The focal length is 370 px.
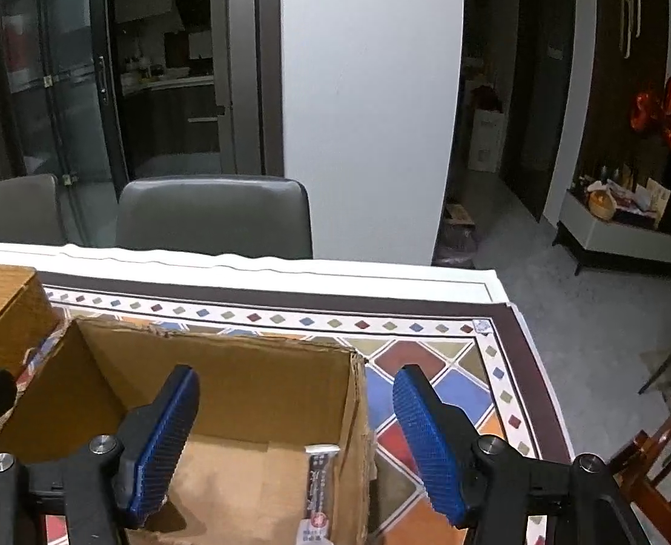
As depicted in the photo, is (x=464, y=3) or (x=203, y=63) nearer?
(x=464, y=3)

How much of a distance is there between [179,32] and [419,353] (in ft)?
12.12

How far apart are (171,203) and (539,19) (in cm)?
308.1

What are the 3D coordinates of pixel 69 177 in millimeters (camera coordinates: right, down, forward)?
(-1262, -460, 1417)

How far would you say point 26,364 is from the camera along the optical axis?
1.192 ft

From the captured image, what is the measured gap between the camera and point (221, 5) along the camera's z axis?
1.14 metres

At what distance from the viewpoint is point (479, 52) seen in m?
3.07

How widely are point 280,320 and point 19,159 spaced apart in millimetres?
1875

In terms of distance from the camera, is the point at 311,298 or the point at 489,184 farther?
the point at 489,184

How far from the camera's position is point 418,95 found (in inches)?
44.24

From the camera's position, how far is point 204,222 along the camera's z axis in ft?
2.03

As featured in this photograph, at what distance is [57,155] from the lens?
1339 mm

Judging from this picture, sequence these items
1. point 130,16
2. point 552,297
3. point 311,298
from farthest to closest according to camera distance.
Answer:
point 130,16
point 552,297
point 311,298

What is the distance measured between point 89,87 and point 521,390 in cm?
175.6

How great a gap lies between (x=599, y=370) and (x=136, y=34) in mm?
4352

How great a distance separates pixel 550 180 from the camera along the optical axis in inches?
90.33

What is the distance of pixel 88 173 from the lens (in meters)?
1.43

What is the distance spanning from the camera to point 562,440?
332 millimetres

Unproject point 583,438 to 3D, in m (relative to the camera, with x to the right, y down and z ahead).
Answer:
(0.955, 0.618, 1.080)

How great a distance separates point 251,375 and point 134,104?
3401 mm

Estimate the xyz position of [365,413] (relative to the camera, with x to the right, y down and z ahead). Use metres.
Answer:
(0.019, 0.082, 0.208)

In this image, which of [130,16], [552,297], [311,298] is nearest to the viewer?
[311,298]

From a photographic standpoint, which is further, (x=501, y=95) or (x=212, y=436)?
(x=501, y=95)
